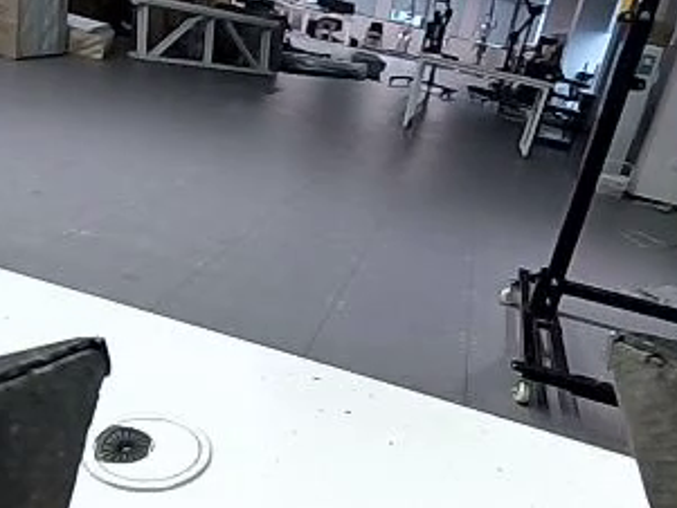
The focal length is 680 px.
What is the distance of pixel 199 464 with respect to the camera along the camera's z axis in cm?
32.8

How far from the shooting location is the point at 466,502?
34.2cm

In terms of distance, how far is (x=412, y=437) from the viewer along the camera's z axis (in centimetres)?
38.7

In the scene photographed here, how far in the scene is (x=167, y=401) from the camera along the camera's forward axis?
0.374 meters

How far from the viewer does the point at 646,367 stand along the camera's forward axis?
8.6 centimetres

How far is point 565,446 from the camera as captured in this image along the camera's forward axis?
412mm

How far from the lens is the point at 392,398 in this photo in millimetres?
423

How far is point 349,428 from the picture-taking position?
385 millimetres

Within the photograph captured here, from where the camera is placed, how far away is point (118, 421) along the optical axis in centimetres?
34.8
